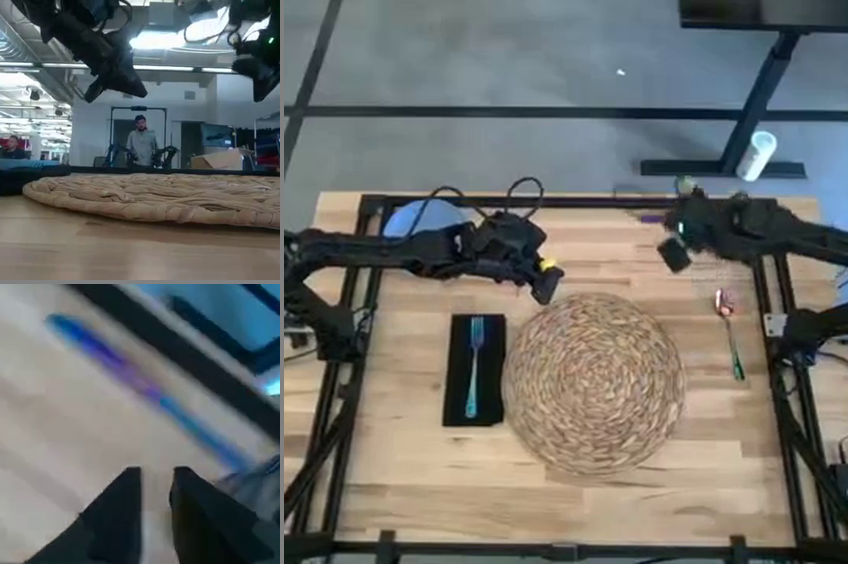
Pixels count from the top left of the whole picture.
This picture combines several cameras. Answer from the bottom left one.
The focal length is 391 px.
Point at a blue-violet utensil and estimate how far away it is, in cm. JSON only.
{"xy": [140, 386], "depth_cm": 31.4}
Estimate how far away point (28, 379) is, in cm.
28.3
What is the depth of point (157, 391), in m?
0.318
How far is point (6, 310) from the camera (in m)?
0.289
